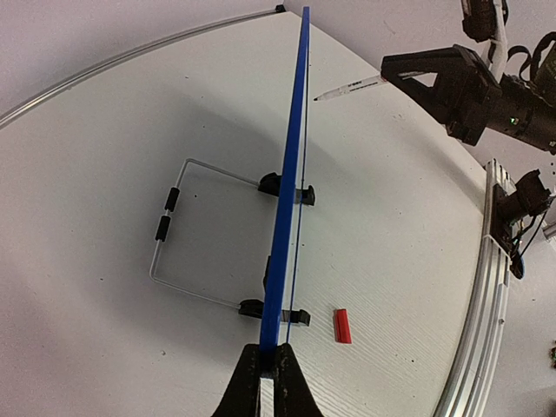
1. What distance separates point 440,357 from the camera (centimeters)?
Approx. 33.3 cm
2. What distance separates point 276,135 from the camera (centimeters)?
Approx. 43.4 cm
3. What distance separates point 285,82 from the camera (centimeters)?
Approx. 51.5 cm
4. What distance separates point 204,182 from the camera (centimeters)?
Approx. 35.5 cm
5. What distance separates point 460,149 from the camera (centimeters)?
Approx. 64.1 cm
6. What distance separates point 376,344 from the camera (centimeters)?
Approx. 31.7 cm
